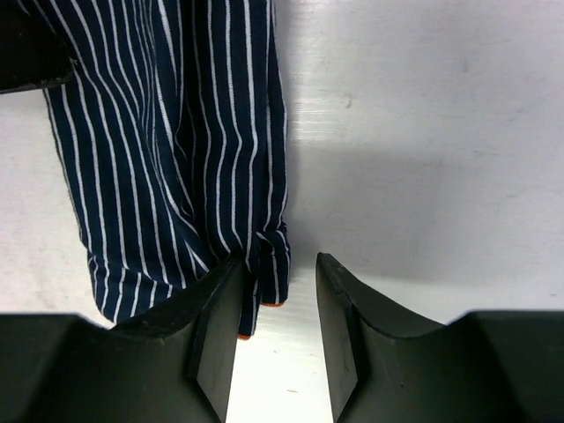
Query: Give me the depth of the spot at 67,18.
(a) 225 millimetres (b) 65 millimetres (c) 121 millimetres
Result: c
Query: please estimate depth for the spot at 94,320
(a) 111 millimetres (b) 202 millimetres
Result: b
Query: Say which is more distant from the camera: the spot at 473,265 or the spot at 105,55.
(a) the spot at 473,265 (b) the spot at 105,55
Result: a
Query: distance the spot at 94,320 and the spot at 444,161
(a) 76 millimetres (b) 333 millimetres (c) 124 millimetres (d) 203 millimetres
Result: d
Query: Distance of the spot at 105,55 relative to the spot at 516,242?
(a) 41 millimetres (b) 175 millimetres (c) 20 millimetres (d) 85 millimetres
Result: b
